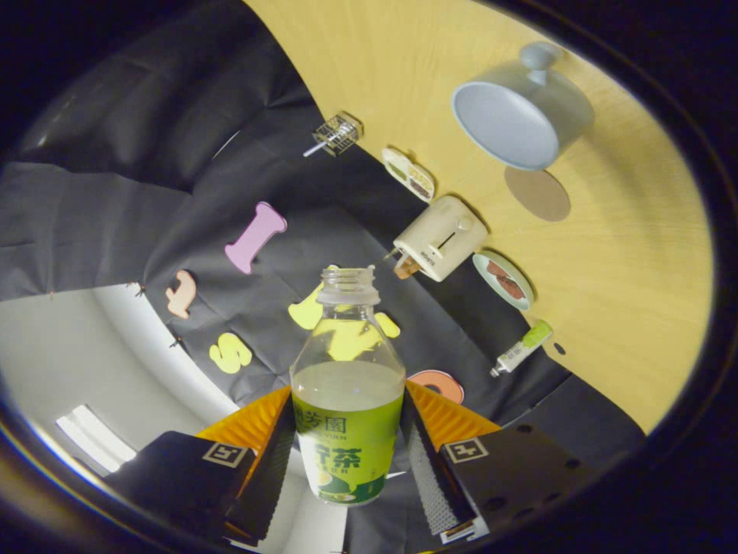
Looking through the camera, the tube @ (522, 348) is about 54.5 cm away.
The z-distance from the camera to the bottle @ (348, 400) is 10.0 cm.
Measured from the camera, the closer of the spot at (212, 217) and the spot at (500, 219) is the spot at (500, 219).
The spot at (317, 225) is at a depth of 80.5 cm.
